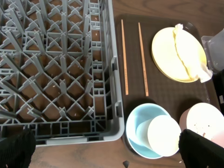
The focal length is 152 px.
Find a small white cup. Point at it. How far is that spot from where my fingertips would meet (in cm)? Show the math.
Where the fingertips would meet: pixel (103, 137), depth ≈ 9.5 cm
Small white cup: pixel (165, 135), depth ≈ 29.6 cm
Forward = object depth - fingertip depth = 29.6 - 9.5 = 20.1 cm
Right of the fingertips ≈ 11.9 cm
Down from the fingertips ≈ 6.7 cm
Distance = √(forward² + right² + down²) = √(20.1² + 11.9² + 6.7²) = 24.3 cm
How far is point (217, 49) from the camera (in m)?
0.476
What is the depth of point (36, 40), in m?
0.329
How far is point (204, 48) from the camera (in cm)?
50.2
